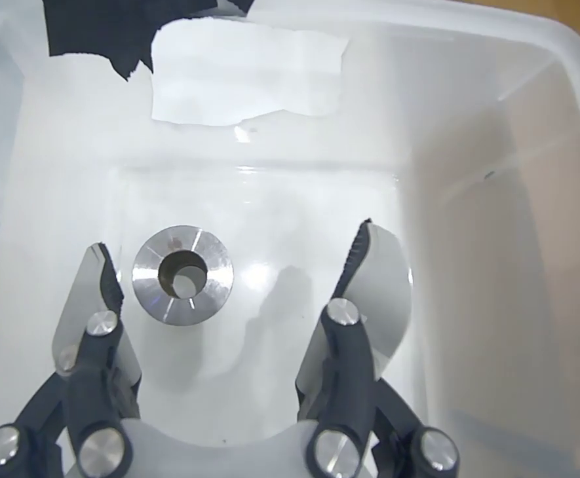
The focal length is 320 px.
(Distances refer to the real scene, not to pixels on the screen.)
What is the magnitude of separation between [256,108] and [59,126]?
0.279ft

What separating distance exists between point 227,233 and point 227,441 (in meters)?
0.106

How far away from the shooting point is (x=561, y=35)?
11.1 centimetres

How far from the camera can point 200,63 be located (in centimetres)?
10.6

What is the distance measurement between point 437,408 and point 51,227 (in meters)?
0.221

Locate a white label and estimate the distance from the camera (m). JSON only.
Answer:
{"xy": [244, 76], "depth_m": 0.115}

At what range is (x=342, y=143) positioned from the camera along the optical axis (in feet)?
0.560

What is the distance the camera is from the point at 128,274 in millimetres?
154

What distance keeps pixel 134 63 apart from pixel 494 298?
16.9cm

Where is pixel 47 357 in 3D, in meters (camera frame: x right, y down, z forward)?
(-0.117, 0.058, 0.132)

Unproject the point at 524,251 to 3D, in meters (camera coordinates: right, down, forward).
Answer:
(0.089, 0.005, 0.130)

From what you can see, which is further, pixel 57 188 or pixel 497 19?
pixel 57 188

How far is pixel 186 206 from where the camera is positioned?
0.169m

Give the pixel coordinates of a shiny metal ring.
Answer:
(183, 283)

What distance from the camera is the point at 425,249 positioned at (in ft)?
0.606

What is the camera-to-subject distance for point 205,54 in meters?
0.103

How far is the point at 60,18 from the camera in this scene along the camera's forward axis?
0.266ft

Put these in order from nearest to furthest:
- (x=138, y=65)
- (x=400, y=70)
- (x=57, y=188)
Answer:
1. (x=138, y=65)
2. (x=400, y=70)
3. (x=57, y=188)

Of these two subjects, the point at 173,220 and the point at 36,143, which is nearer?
the point at 36,143
